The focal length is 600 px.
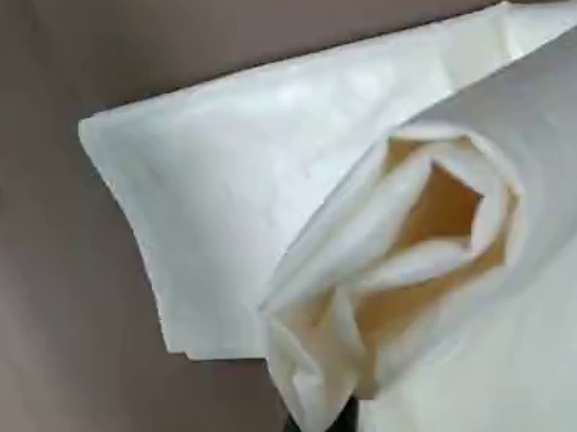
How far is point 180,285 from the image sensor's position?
0.554 m

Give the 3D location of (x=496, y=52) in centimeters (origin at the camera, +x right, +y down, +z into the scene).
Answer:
(13.0, -10.2, 35.6)

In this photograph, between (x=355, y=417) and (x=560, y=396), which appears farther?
(x=560, y=396)

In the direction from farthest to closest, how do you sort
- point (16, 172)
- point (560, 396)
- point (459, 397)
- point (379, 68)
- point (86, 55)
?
point (16, 172) > point (86, 55) > point (379, 68) > point (560, 396) > point (459, 397)

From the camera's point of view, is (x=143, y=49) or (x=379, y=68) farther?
(x=143, y=49)

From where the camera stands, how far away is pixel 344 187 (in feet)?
0.442

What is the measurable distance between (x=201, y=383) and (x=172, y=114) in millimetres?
269

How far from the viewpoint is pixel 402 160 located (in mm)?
134

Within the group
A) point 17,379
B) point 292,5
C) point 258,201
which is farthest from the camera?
point 17,379

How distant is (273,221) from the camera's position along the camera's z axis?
1.580 ft

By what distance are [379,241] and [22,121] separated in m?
0.524

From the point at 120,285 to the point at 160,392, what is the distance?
0.398 ft

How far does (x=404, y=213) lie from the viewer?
0.443 ft

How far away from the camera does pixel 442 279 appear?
0.479ft

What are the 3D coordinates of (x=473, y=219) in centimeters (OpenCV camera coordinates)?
(4.5, 0.1, 13.9)

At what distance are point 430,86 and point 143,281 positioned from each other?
1.105 ft

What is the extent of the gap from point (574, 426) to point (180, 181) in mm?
358

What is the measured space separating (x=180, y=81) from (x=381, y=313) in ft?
1.252

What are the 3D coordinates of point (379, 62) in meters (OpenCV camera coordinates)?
(0.062, -0.103, 0.392)

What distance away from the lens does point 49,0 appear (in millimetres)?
515

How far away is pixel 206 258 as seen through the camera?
52.9 centimetres

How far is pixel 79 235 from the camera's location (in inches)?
23.57

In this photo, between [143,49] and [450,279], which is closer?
[450,279]
